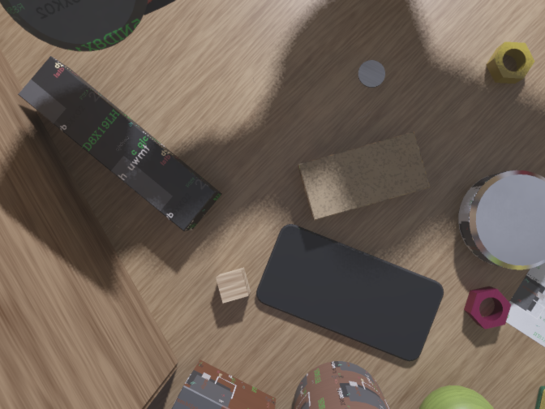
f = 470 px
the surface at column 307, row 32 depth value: 43.1 centimetres
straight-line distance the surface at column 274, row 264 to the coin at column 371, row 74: 19.5 centimetres
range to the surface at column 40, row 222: 33.9 centimetres
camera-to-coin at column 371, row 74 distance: 42.5 centimetres
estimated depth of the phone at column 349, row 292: 41.6 centimetres
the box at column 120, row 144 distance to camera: 40.0 centimetres
